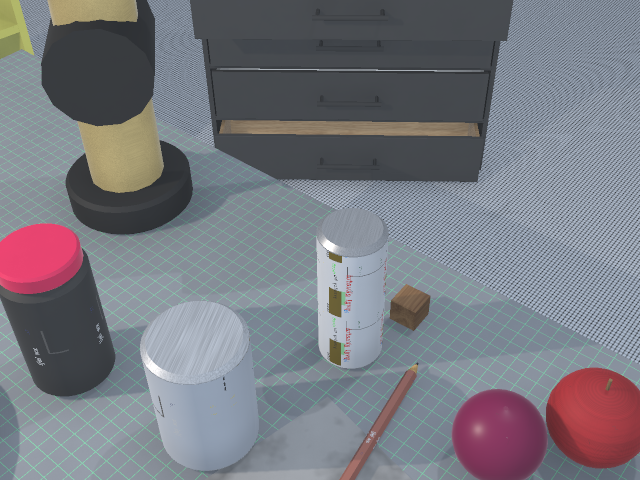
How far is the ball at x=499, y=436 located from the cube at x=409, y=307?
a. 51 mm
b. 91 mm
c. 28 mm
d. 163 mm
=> d
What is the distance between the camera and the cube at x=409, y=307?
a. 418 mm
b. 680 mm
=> b
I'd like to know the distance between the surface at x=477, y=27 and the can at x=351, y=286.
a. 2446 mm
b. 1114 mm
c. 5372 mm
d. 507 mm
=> b
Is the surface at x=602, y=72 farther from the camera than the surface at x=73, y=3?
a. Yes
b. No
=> a
